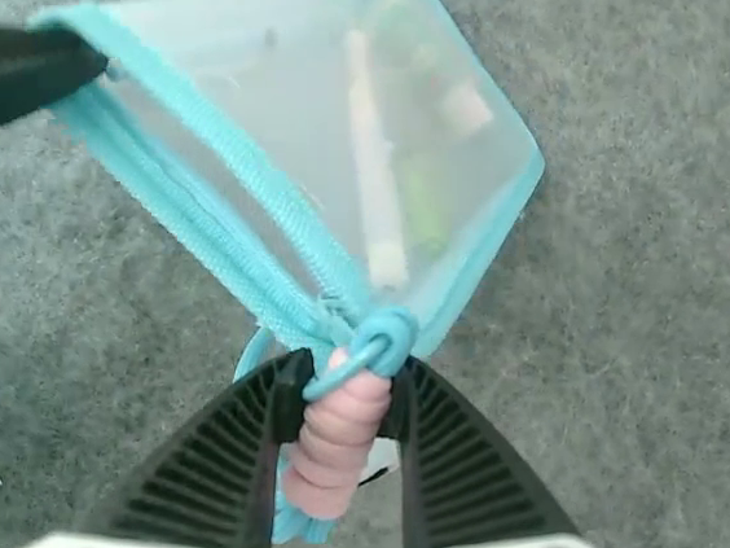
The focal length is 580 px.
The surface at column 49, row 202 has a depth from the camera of 29.0 centimeters.
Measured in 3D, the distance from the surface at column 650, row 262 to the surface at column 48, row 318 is 30.9 centimeters.
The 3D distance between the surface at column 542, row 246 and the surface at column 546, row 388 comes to 7.4 centimeters.
